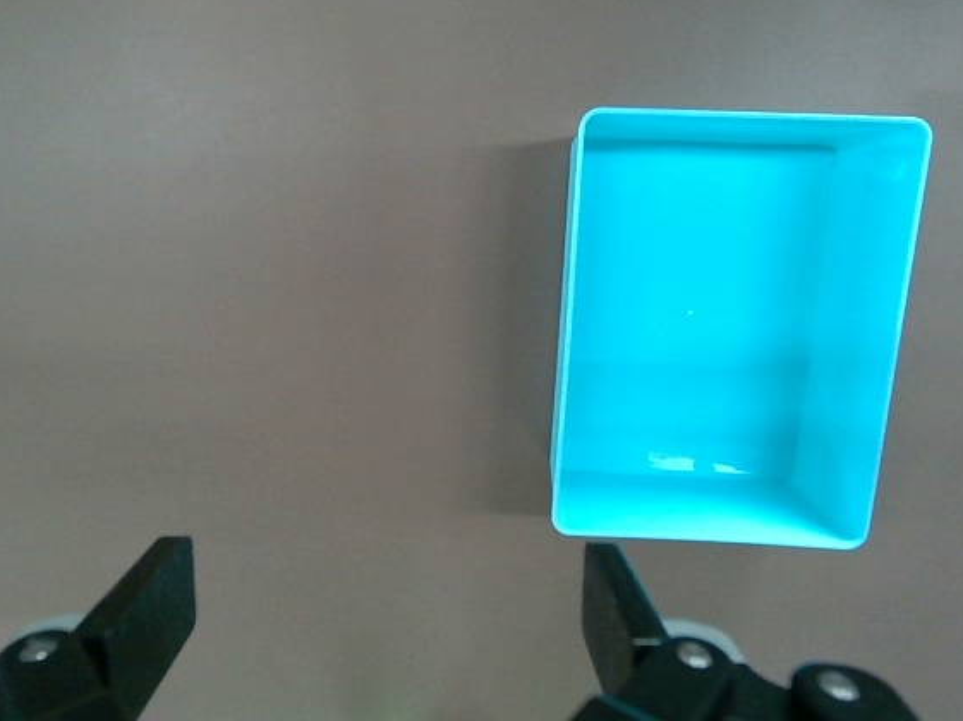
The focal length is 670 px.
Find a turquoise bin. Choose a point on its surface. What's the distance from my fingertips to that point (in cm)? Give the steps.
Where the fingertips would meet: at (394, 553), depth: about 16.4 cm
Turquoise bin: at (740, 244), depth: about 56.8 cm
Ahead = object depth - fingertip depth = 56.8 - 16.4 = 40.4 cm
Right of the fingertips: about 27.0 cm
Down from the fingertips: about -11.7 cm
Total distance = sqrt(ahead^2 + right^2 + down^2) = sqrt(40.4^2 + 27.0^2 + (-11.7)^2) = 50.0 cm
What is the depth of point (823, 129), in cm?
48.1
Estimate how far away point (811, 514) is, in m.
0.552
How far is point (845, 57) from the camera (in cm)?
53.5
